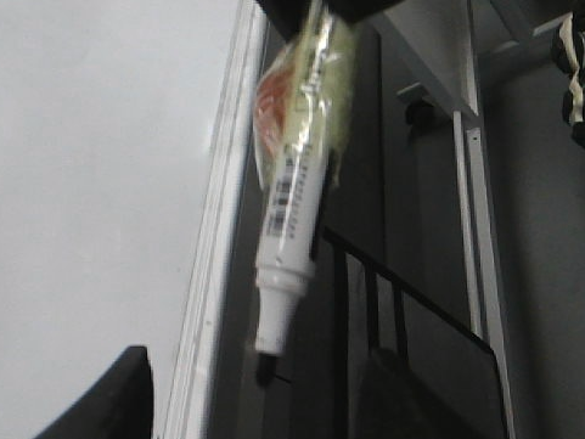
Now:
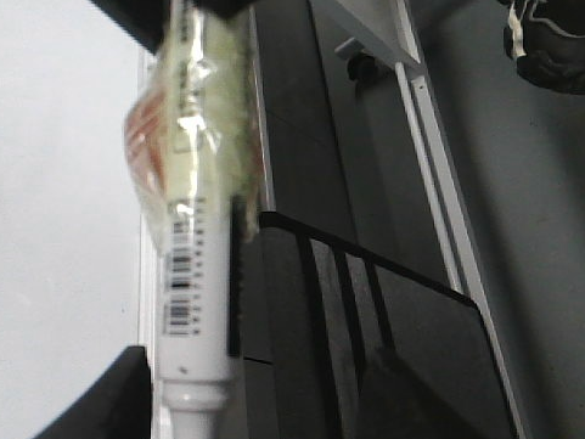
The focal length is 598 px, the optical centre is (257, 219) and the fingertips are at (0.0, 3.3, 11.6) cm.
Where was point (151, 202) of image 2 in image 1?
[269, 146]
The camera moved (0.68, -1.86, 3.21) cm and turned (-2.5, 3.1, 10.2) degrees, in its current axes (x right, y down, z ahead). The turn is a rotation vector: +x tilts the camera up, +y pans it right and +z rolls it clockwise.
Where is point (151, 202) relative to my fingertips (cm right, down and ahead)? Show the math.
Same point in image 1: (269, 146)
Lens distortion: small
With the camera's turn undone = (269, 146) rotated by (2.5, -3.1, -10.2) degrees = (221, 121)
Shift in y = 121 - 202 = -81 px
Pixels from centre = 121 - 219 = -98 px
Depth = (focal length × move down - pixels from centre × move ahead) / shift = (598 × (-1.86) - (-98) × 3.21) / (-81) = (-1112.28 - (-314.58)) / (-81) = -797.7 / (-81) = 9.8 cm
Right of the camera = (x - centre x) × depth / focal length = (151 - 257) × 9.8 / 598 = -1.7 cm
Down from the camera = (y - centre y) × depth / focal length = (202 - 219) × 9.8 / 598 = -0.3 cm
From the fingertips = (right, down, depth) - fingertips = (-1.7, -0.3, 9.8) - (0.0, 3.3, 11.6) = (-1.7, -3.6, -1.8) cm
Would the fingertips close on that exact spot? no
